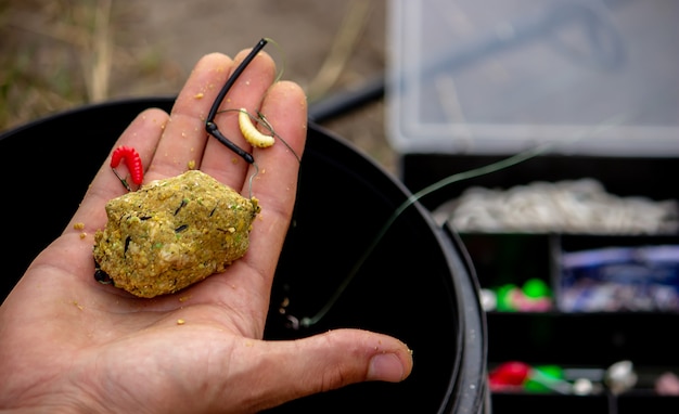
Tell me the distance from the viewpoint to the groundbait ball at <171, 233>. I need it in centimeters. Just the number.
32.6
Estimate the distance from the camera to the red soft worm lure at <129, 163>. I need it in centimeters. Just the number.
35.7
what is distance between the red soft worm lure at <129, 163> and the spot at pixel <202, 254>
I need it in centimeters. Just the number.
4.9
